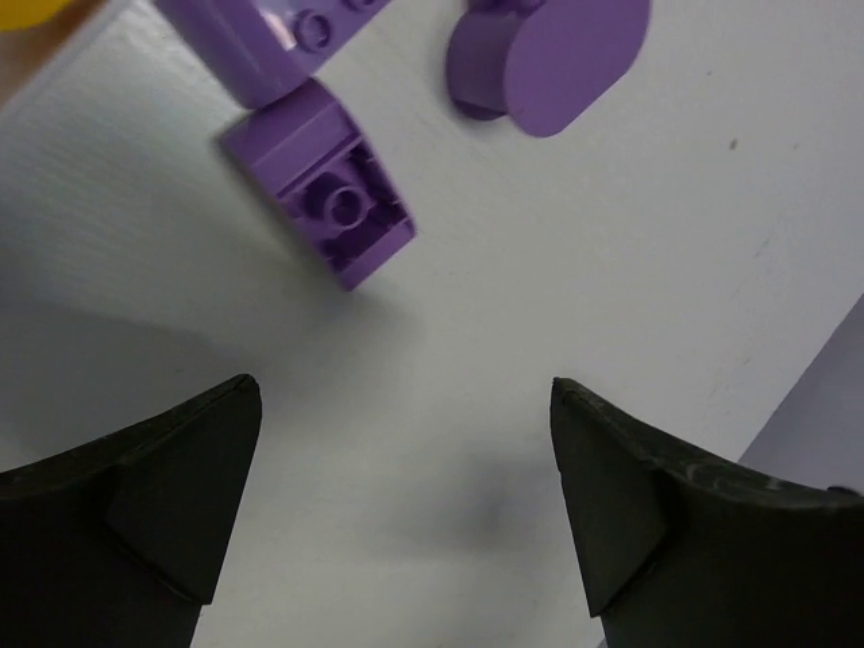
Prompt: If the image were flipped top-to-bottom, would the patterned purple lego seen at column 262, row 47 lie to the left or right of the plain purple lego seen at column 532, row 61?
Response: left

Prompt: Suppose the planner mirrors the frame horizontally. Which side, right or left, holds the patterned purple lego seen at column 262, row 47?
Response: right

